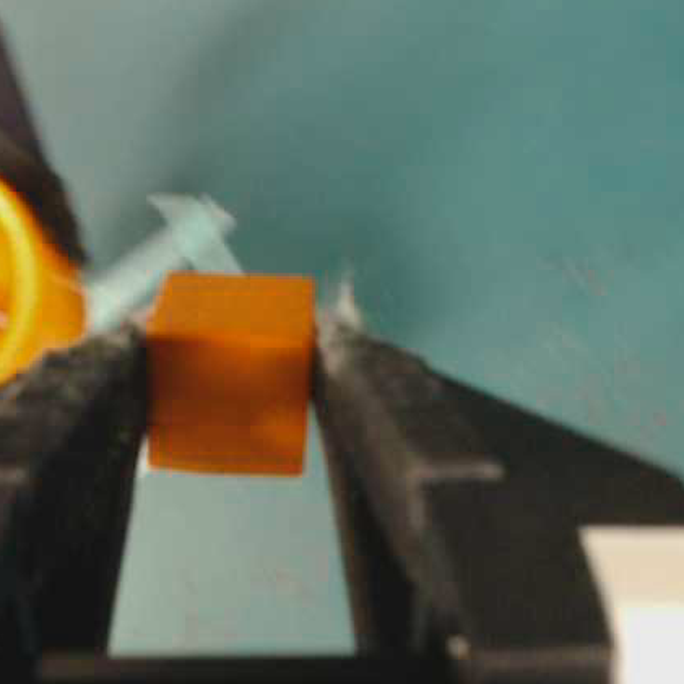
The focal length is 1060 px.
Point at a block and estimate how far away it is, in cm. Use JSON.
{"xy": [229, 372], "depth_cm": 14.4}
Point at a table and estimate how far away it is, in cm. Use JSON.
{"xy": [510, 101], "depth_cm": 29.2}
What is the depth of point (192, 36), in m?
0.325
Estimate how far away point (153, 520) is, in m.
0.305
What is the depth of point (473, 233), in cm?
29.0
